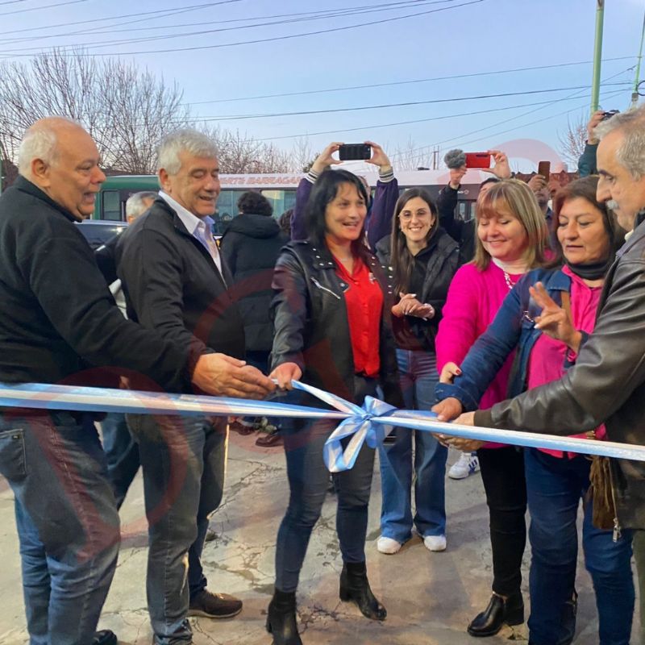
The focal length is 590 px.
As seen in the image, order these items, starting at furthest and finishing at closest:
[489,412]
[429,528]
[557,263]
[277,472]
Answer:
1. [277,472]
2. [429,528]
3. [557,263]
4. [489,412]

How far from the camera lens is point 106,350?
1.87 m

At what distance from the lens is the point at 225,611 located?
2.61 meters

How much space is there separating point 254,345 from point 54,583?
272 cm

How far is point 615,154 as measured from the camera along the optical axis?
1.56 metres

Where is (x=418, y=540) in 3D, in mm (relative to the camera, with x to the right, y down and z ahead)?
(534, 1208, 3260)

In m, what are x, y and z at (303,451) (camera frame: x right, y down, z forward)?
(-0.08, 0.52, 2.38)

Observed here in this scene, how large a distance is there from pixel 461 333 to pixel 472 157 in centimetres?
383

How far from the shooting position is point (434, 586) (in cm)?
282

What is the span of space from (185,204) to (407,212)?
1.44 m

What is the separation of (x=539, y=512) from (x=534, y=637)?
548 millimetres

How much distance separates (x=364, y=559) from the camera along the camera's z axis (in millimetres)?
2646

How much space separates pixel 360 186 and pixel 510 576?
5.90ft

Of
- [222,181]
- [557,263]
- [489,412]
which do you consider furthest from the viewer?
[222,181]

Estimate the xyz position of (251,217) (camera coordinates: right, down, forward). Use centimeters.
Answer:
(-55, -82, 456)

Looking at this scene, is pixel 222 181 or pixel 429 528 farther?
pixel 222 181

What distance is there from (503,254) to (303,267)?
85cm

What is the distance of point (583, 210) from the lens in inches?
80.8

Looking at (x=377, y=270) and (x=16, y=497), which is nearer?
(x=16, y=497)

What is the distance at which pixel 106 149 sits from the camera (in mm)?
22953

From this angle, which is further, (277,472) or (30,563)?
(277,472)

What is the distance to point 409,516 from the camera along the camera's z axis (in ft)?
10.6

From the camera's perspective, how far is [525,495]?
247 centimetres
